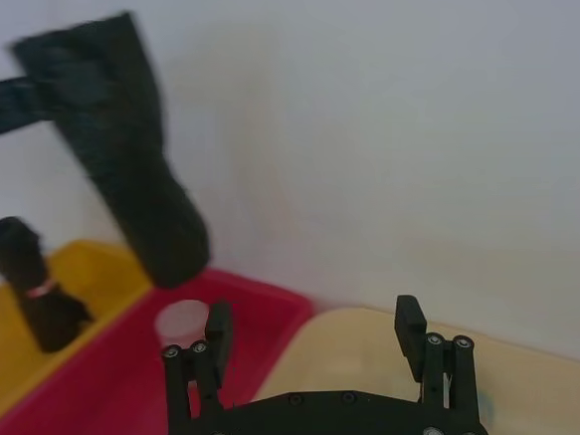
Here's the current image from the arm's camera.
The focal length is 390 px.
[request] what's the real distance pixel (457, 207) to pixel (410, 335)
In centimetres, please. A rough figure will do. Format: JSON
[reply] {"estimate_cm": 17}
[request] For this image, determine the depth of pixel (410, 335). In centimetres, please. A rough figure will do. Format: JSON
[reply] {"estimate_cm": 15}
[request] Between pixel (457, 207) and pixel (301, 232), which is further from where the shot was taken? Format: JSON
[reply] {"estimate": "pixel (301, 232)"}
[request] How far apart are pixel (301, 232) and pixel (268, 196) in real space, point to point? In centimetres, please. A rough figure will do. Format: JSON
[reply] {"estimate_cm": 5}
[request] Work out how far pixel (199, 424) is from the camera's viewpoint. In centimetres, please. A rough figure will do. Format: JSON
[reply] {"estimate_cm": 11}
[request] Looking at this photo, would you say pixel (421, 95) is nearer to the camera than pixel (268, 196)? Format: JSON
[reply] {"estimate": true}
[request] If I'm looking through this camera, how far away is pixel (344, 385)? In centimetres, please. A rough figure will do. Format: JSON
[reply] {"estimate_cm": 39}
